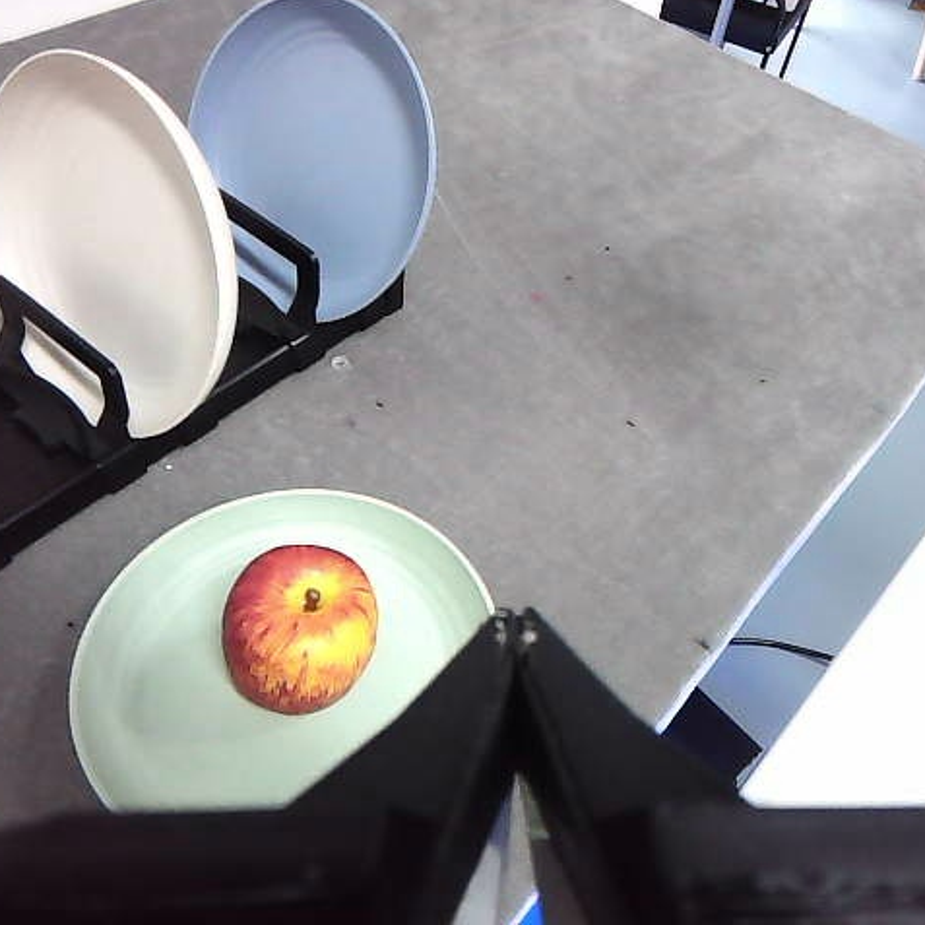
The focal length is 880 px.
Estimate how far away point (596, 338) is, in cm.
62.6
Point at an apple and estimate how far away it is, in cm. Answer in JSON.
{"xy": [301, 627], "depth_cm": 39.2}
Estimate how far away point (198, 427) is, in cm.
52.2
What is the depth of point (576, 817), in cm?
8.0
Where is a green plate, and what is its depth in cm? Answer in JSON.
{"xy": [173, 673], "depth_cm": 43.3}
